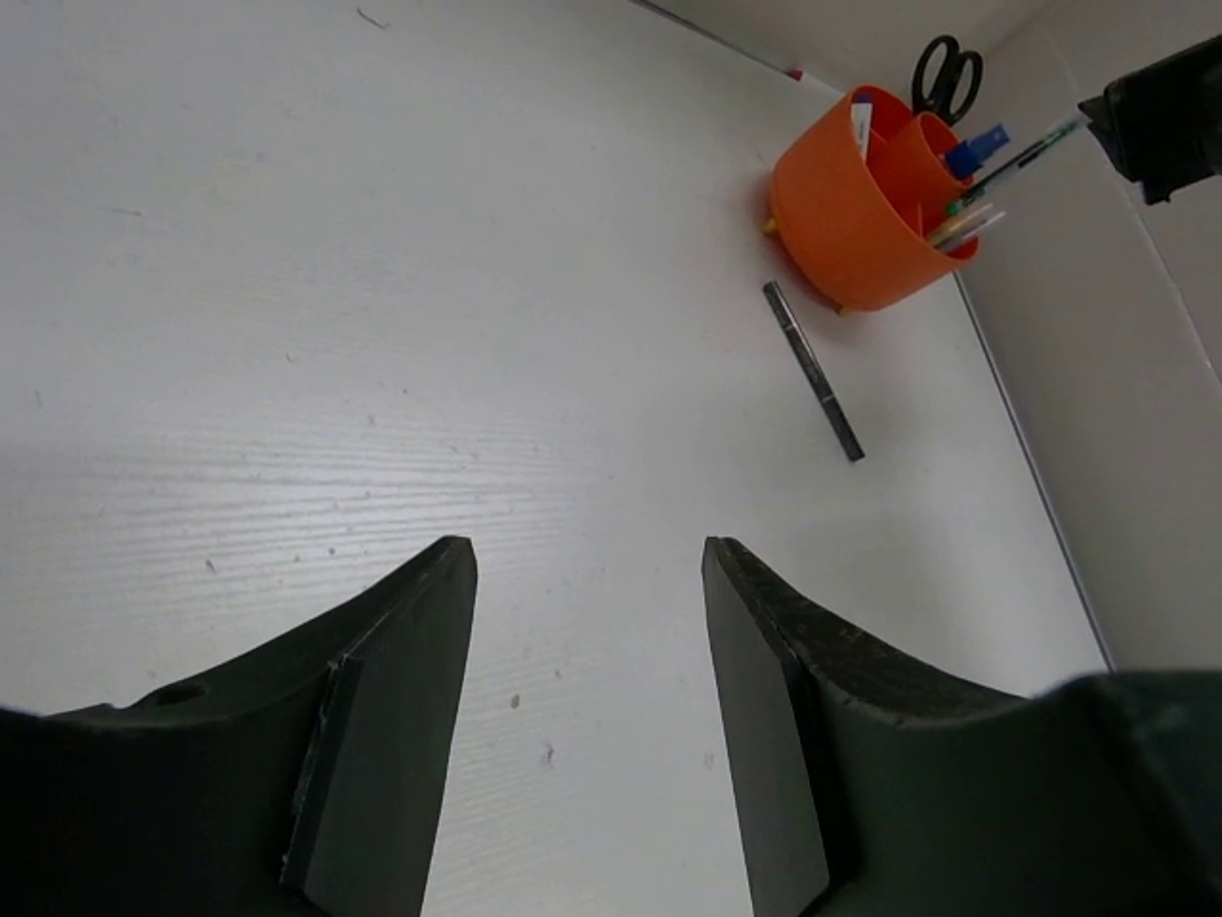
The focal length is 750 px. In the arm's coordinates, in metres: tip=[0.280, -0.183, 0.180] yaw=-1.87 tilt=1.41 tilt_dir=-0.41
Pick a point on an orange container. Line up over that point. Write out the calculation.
Orange container: at (860, 247)
Where the gripper would land: (341, 691)
Error right in the picture: about 0.278 m
Error up in the picture: about 0.315 m
Picture right, in the arm's axes = (cos(yaw), sin(yaw)) = (cos(-1.87), sin(-1.87)) = (-0.295, -0.956)
Picture up, in the arm's axes = (-sin(yaw), cos(yaw)) = (0.956, -0.295)
Move = error right * picture right + error up * picture up = 0.278 * (-0.295, -0.956) + 0.315 * (0.956, -0.295) = (0.219, -0.359) m
Goal = tip + move = (0.280, -0.183) + (0.219, -0.359) = (0.499, -0.542) m
Length of the move = sqrt(0.219^2 + (-0.359)^2) = 0.421 m
Lined up before moving (within 0.02 m)? 0.421 >= 0.02, so no
